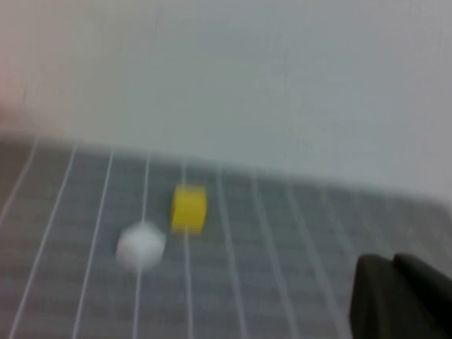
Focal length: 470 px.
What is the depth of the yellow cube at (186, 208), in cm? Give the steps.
True size ≈ 3.8 cm
Edges: (172, 208), (206, 210)
Size in pixels = √((206 - 172)² + (210 - 208)²) = 34 px
Distance = focal length × true size / size in pixels = 470 × 3.8 / 34 = 52.5 cm
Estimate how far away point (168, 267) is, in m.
0.484
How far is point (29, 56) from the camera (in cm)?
58.3
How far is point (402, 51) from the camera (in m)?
0.596
